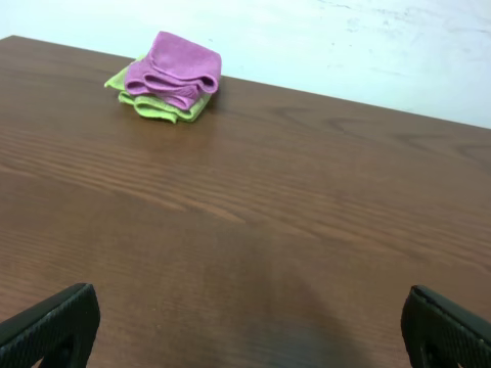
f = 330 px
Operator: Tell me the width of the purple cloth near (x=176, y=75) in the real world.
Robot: 11.0cm
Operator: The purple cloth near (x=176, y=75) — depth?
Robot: 42.7cm
